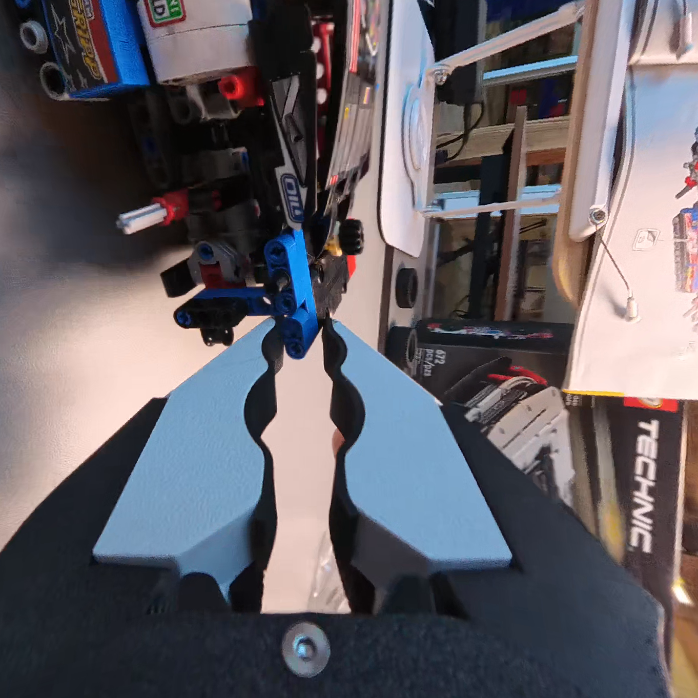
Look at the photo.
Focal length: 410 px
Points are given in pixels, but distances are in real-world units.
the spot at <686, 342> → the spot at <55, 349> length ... 0.444 m
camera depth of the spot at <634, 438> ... 0.412 m
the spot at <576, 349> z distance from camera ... 0.369 m
